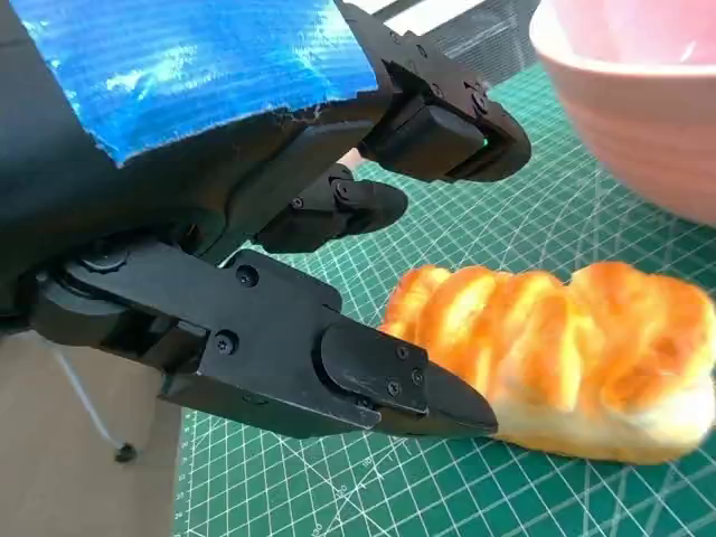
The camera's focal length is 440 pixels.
Seen from the camera, pixel (203, 449) lies at a depth of nine inches.
The camera's distance to pixel (210, 440) is greater than its distance to pixel (690, 191) by three inches.
The range from the camera to pixel (632, 483) is five inches.
